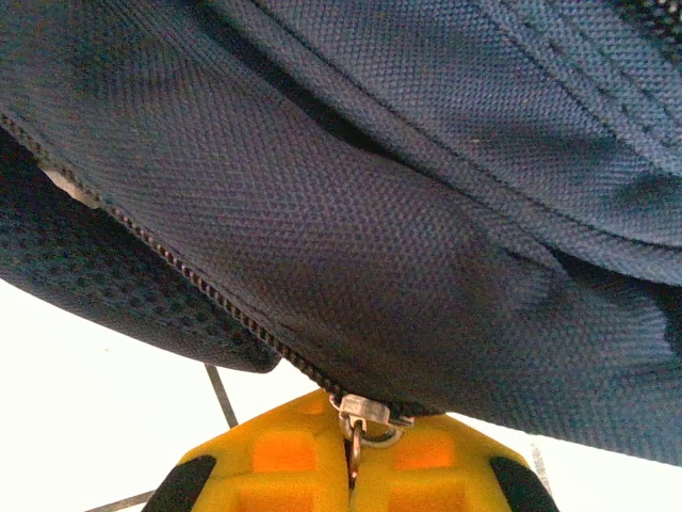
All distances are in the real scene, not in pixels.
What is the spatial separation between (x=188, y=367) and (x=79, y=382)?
3.9cm

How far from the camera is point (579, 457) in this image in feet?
0.495

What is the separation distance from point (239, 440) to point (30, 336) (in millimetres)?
116

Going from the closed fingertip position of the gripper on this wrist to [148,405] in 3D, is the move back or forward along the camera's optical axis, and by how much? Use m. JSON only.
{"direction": "forward", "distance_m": 0.053}

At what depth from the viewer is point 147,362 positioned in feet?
0.475

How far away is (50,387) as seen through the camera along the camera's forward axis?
14.6 centimetres

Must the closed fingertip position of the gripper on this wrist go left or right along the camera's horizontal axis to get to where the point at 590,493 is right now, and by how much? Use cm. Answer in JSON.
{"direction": "right", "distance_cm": 9.1}

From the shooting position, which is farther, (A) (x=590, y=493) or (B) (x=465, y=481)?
(A) (x=590, y=493)

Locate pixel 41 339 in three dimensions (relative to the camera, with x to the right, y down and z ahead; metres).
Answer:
(-0.102, 0.028, 0.143)

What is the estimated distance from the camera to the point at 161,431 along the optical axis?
14.9 cm

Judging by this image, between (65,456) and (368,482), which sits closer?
(368,482)

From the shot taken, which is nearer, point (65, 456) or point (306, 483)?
point (306, 483)

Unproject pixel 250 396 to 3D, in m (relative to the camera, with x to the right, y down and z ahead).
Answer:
(-0.031, 0.048, 0.147)

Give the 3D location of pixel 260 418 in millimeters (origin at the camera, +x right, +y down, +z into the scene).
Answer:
(-14, 29, 77)

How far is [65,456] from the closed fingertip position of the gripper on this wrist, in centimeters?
12.0

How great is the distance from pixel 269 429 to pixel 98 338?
3.92 inches

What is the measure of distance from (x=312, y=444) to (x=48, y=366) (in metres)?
0.122

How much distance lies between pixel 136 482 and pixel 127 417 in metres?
0.026

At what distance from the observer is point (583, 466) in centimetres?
15.2

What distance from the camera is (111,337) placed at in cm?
14.3

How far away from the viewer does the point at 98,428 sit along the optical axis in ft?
0.486

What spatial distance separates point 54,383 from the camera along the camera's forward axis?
0.145m

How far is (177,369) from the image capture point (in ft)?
0.476

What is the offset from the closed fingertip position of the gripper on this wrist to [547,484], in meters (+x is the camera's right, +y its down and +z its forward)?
(0.075, 0.049, 0.059)
